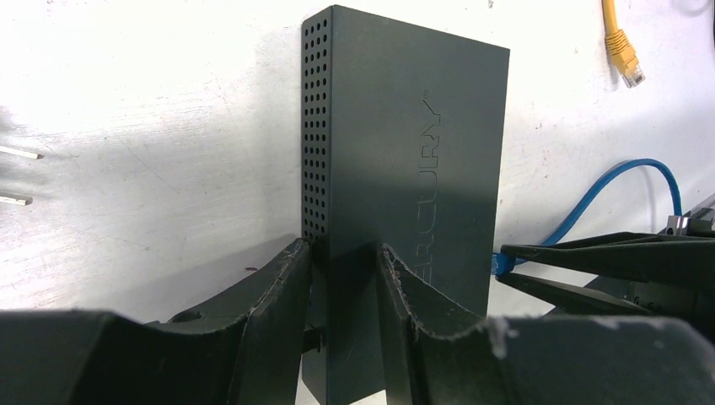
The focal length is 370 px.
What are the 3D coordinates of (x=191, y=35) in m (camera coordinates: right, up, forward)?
(-0.056, 0.059, 0.124)

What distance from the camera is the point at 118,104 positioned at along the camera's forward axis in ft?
0.381

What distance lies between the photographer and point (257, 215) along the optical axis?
147 mm

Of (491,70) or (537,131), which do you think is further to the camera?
(537,131)

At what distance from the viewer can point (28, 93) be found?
0.104 meters

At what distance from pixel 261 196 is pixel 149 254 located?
45mm

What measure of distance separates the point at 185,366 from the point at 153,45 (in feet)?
0.364

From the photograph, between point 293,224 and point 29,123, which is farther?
point 293,224

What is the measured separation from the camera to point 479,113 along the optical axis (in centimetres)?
17.0

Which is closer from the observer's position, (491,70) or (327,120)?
(327,120)

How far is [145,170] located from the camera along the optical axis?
0.123m

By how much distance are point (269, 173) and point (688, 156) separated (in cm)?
48.1

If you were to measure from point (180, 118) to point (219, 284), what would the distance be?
6.4cm

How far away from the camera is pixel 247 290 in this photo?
0.092m

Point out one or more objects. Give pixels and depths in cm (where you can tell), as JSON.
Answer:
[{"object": "blue cable", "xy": [609, 175]}, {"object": "yellow plug", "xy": [622, 52], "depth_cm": 26.4}]

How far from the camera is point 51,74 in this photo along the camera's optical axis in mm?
106

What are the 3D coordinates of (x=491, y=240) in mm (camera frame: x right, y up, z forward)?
(72, -17, 192)

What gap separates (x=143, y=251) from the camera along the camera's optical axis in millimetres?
127
